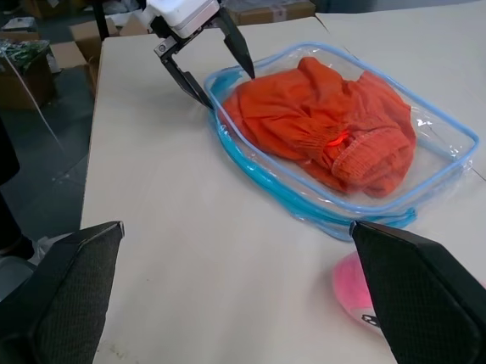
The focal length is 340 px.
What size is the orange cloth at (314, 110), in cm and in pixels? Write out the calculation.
Actual size ≈ 18.4 cm
Endpoints: (256, 79), (410, 162)
Apparent size = √((410 - 256)² + (162 - 79)²) = 175 px
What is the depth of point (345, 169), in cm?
30.1
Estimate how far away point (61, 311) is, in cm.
6.1
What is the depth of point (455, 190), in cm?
30.7
